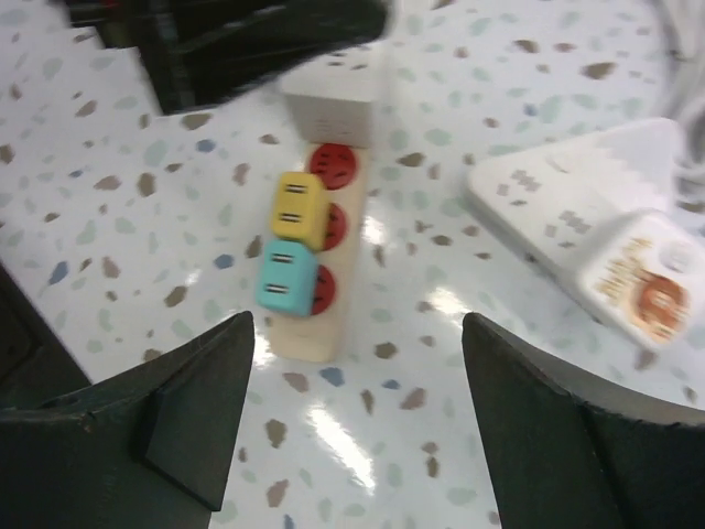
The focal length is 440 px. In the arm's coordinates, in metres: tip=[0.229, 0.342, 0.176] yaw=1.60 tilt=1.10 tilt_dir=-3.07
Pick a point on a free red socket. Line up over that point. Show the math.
Free red socket: at (334, 162)
Going straight down, the gripper lands at: (380, 346)
Offset right in the picture ~ -0.029 m
Offset up in the picture ~ 0.127 m
Picture right, in the arm's axes = (cos(yaw), sin(yaw)) = (cos(1.60), sin(1.60)) = (-0.029, 1.000)
Picture up, in the arm's axes = (-sin(yaw), cos(yaw)) = (-1.000, -0.029)
Move = offset right * picture right + offset up * picture up = -0.029 * (-0.029, 1.000) + 0.127 * (-1.000, -0.029) = (-0.126, -0.033) m
New position = tip + move = (0.229, 0.342) + (-0.126, -0.033) = (0.103, 0.309) m
Length of the move = sqrt((-0.126)**2 + (-0.033)**2) = 0.130 m
Lined up already (within 0.02 m)? 0.130 >= 0.02, so no
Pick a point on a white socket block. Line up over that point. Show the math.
White socket block: at (332, 93)
Going straight down, the gripper lands at: (380, 346)
Offset right in the picture ~ -0.022 m
Offset up in the picture ~ 0.142 m
Picture right, in the arm's axes = (cos(yaw), sin(yaw)) = (cos(1.60), sin(1.60)) = (-0.029, 1.000)
Picture up, in the arm's axes = (-sin(yaw), cos(yaw)) = (-1.000, -0.029)
Move = offset right * picture right + offset up * picture up = -0.022 * (-0.029, 1.000) + 0.142 * (-1.000, -0.029) = (-0.141, -0.026) m
New position = tip + move = (0.229, 0.342) + (-0.141, -0.026) = (0.088, 0.316) m
Length of the move = sqrt((-0.141)**2 + (-0.026)**2) = 0.143 m
Lined up already (within 0.02 m)? 0.143 >= 0.02, so no
